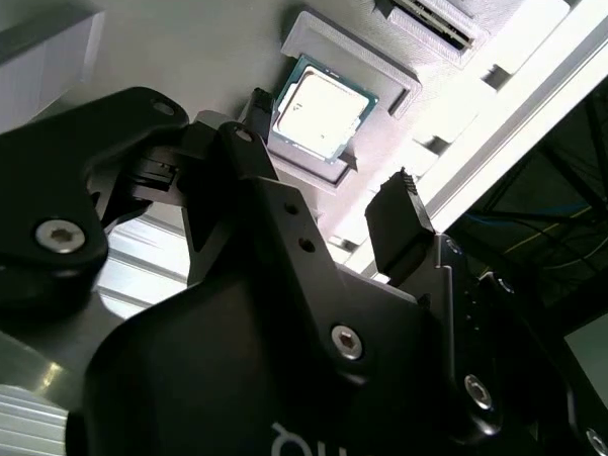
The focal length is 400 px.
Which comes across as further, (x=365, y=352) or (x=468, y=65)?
(x=468, y=65)

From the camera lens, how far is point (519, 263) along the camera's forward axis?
1380 millimetres

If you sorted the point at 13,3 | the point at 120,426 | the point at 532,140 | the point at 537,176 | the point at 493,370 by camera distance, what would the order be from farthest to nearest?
the point at 537,176
the point at 532,140
the point at 13,3
the point at 493,370
the point at 120,426

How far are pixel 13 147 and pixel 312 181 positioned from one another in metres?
0.14

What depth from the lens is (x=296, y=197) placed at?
0.319 feet

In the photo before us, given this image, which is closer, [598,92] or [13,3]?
[13,3]

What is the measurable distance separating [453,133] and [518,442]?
153 mm

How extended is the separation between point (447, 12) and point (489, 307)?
0.323 feet

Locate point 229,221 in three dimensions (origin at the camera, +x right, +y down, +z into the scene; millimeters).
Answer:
(-19, -2, 100)

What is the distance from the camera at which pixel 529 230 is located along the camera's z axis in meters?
1.28

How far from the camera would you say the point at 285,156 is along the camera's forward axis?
188mm

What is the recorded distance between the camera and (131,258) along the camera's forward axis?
256mm

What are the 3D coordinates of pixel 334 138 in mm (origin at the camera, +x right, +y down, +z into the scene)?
(13, -40, 178)

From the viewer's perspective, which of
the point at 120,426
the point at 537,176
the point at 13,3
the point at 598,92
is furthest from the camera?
the point at 537,176

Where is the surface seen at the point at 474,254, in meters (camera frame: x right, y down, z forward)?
(0.557, 0.086, 1.308)

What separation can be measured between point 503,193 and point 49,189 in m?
1.29

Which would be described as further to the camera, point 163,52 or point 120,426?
point 163,52

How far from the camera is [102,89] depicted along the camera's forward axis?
0.579ft

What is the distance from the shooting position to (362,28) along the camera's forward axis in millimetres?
161

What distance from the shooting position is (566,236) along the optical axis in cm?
129.9

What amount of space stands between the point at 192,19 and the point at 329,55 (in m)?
0.06

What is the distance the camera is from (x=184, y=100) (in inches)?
7.07
